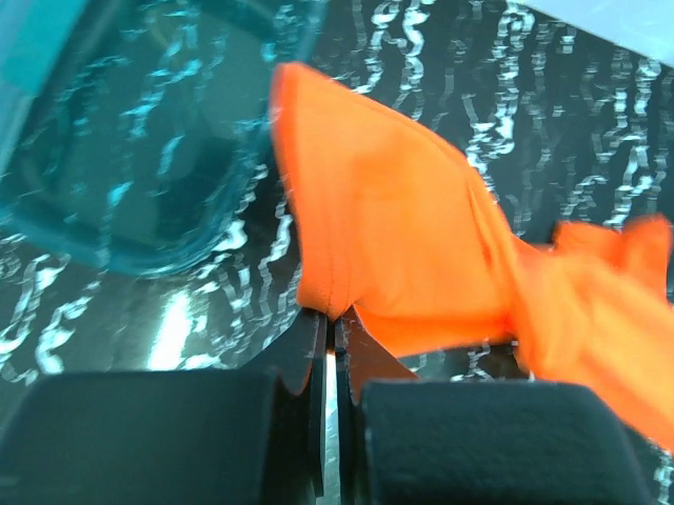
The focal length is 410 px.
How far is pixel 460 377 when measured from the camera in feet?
1.571

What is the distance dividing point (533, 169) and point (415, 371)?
52.3 cm

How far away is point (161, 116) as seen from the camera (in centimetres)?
44.6

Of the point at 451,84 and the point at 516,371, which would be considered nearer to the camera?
the point at 516,371

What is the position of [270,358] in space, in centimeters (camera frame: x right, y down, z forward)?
(-1.5, 2.2, 9.0)

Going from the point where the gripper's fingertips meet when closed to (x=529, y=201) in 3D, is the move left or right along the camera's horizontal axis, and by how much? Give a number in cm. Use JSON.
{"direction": "right", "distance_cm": 24.6}

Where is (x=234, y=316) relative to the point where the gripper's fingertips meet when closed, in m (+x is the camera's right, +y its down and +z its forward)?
(-0.110, 0.045, 0.292)

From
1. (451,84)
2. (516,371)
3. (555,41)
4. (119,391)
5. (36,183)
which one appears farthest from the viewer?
(555,41)

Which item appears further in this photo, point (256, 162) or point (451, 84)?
point (451, 84)

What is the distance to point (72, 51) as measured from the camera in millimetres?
423

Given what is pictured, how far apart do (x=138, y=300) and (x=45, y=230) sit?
0.106 metres

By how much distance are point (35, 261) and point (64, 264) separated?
1.08 inches

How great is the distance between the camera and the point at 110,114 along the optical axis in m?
0.436

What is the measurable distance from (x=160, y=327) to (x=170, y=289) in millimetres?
40

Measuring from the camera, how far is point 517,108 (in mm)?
534

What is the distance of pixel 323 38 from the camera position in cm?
49.2

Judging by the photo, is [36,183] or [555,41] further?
[555,41]

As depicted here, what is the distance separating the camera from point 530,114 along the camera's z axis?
0.537 metres

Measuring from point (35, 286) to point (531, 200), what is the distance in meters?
0.573

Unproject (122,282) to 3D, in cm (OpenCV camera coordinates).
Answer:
(-22.4, 2.7, 42.3)

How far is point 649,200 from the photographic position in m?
0.559

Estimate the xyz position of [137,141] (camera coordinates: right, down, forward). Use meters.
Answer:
(-0.216, -0.124, 0.438)

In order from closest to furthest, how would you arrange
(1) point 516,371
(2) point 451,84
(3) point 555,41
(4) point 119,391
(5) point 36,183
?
(4) point 119,391
(5) point 36,183
(1) point 516,371
(2) point 451,84
(3) point 555,41

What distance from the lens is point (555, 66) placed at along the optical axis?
552 millimetres

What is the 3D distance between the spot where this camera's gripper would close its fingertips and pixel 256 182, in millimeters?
339

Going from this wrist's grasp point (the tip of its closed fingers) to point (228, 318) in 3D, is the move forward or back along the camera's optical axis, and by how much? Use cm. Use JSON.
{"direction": "forward", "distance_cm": 29.1}

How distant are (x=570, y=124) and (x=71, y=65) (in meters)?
0.604
